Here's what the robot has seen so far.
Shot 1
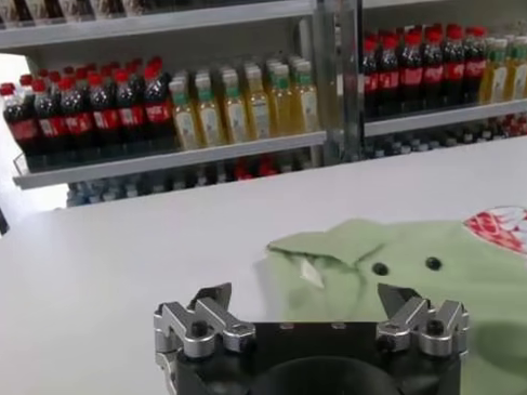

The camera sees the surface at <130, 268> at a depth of 41.7 cm.
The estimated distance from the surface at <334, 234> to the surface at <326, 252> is 3.7 cm.
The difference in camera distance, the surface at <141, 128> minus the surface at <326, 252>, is 67.7 cm.
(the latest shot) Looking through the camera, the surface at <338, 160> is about 103.3 cm away.
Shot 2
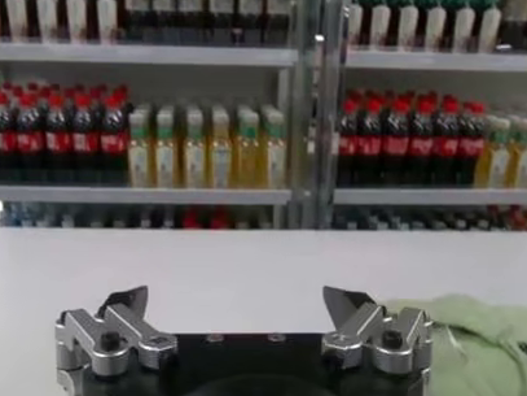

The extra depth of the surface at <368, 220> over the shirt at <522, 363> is 100.5 cm.
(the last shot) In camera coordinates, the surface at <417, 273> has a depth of 58.8 cm.
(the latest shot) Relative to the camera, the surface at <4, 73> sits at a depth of 128.6 cm.
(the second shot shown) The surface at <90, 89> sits 120.0 cm from the camera.
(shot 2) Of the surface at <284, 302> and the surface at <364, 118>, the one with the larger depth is the surface at <364, 118>.
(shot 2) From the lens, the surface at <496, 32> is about 120.8 cm away.
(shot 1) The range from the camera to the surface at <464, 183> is 50.5 cm.
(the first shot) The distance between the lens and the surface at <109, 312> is 35.5 cm.
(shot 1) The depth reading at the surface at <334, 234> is 38.7 cm.
